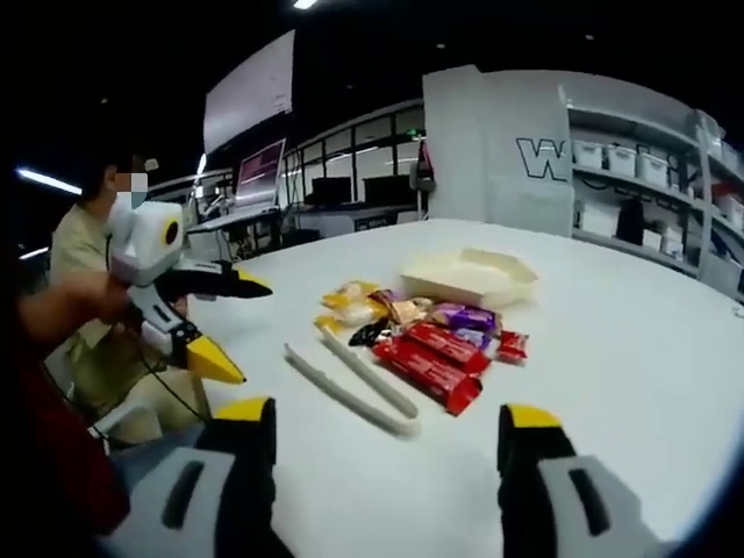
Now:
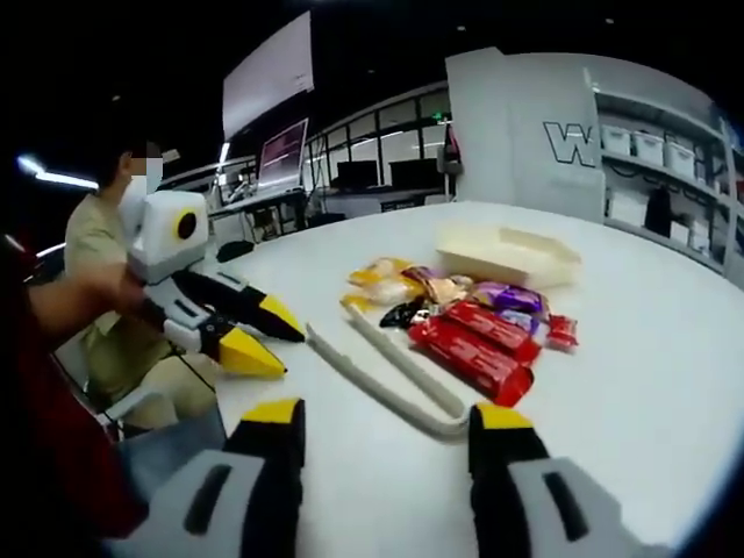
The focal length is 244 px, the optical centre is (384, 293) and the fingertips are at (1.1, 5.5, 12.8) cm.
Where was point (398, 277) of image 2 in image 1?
[365, 300]
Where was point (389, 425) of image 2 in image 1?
[356, 427]
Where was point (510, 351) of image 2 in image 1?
[460, 365]
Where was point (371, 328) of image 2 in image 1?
[341, 347]
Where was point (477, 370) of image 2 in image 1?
[430, 381]
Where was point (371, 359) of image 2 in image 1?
[341, 373]
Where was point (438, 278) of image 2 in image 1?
[401, 301]
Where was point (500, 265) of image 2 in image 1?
[457, 288]
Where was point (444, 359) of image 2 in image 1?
[403, 372]
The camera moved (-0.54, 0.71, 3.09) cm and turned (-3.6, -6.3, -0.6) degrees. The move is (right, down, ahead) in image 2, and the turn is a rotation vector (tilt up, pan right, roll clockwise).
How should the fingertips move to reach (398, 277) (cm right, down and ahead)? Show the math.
Same point in image 1: (365, 300)
Lens distortion: small
Corrected for the turn = (365, 300) rotated by (3.6, 6.3, 0.6) degrees = (392, 285)
Disparity in y = 285 - 277 = 8 px, too small to triangulate
Depth ≈ 27.1 cm
Right of the camera = (x - centre x) · depth / focal length = (398 - 384) · 27.1 / 244 = 1.6 cm
Down from the camera = (y - centre y) · depth / focal length = (277 - 293) · 27.1 / 244 = -1.8 cm
From the fingertips = (right, down, depth) - fingertips = (1.6, -1.8, 27.1) - (1.1, 5.5, 12.8) = (0.5, -7.3, 14.3) cm
Between the fingers? no
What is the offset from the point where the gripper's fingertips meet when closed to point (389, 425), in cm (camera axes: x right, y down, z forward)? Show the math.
Same point in image 1: (356, 427)
Lens distortion: too large to triangulate
Depth ≈ 12.1 cm
Right of the camera ≈ 0.2 cm
Down from the camera ≈ 7.3 cm
From the fingertips = (right, down, depth) - fingertips = (0.2, 7.3, 12.1) - (1.1, 5.5, 12.8) = (-0.9, 1.8, -0.7) cm
Between the fingers? no
